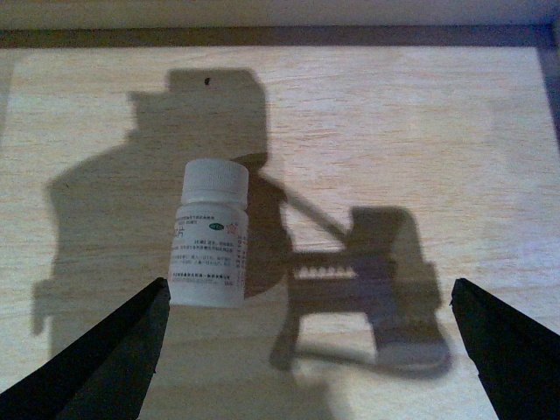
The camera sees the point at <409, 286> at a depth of 17.2 centimeters.
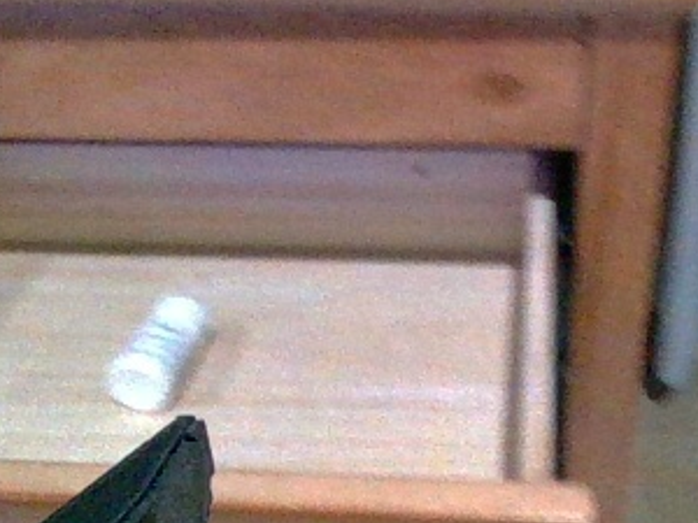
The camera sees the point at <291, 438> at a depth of 43.0 centimeters.
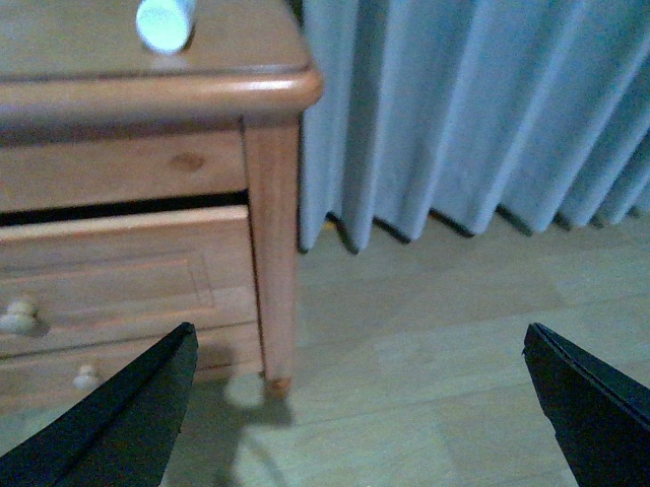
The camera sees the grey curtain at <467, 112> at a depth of 67.5 centimeters.
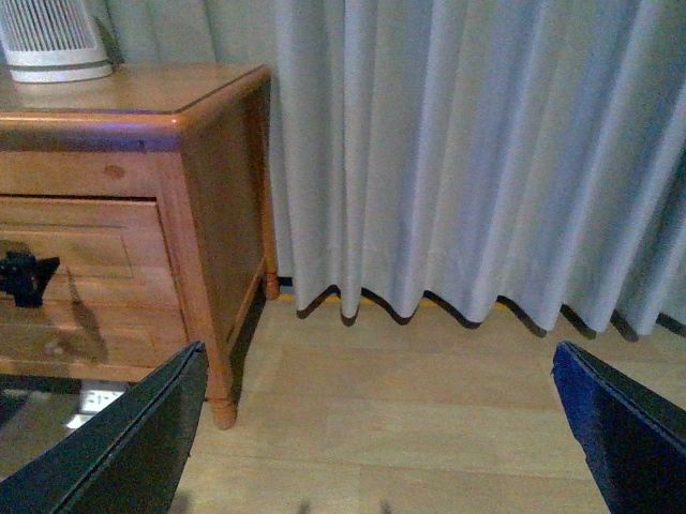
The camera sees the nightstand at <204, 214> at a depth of 50.4 centimeters.
